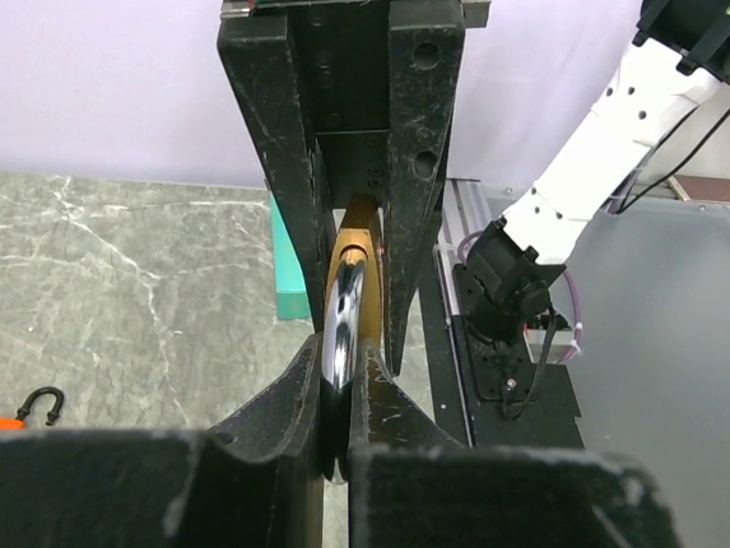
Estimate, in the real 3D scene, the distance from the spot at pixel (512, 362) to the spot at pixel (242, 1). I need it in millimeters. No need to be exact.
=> 488
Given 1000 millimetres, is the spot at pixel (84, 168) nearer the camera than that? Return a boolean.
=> True
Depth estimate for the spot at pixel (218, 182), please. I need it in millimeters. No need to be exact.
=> 777
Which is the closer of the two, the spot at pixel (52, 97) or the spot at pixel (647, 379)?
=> spot at pixel (647, 379)
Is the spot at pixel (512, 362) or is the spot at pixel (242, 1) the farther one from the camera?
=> spot at pixel (512, 362)
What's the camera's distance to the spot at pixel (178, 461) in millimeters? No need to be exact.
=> 33
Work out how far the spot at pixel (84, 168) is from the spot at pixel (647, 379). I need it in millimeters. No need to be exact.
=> 822
